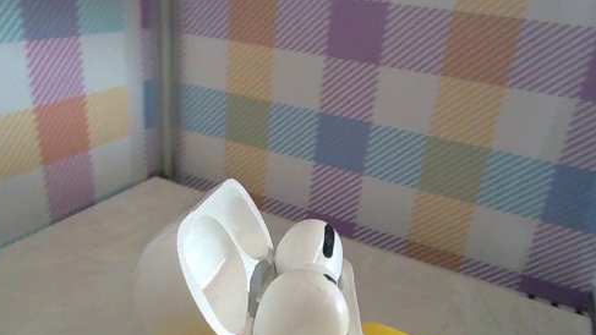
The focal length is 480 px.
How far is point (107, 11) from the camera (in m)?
0.73
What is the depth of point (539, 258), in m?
0.69
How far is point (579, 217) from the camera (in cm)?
64.9
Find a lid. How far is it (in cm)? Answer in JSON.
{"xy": [203, 259], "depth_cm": 7.6}
